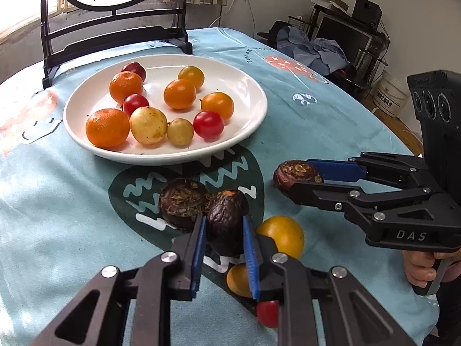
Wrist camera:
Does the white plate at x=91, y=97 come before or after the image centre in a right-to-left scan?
After.
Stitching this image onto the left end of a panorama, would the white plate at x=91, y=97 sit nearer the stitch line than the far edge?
No.
